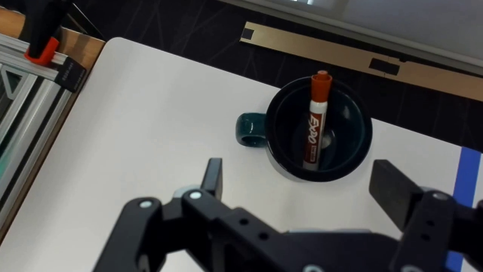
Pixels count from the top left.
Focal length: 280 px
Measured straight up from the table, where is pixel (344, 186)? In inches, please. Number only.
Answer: 0.0
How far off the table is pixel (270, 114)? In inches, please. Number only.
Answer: 3.5
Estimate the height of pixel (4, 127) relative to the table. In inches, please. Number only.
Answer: 1.5
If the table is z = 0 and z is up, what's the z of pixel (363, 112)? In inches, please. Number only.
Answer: 3.6
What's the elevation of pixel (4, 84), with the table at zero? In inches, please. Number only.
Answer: 1.4
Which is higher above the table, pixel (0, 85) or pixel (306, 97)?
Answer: pixel (306, 97)
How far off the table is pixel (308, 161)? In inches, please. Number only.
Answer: 1.6
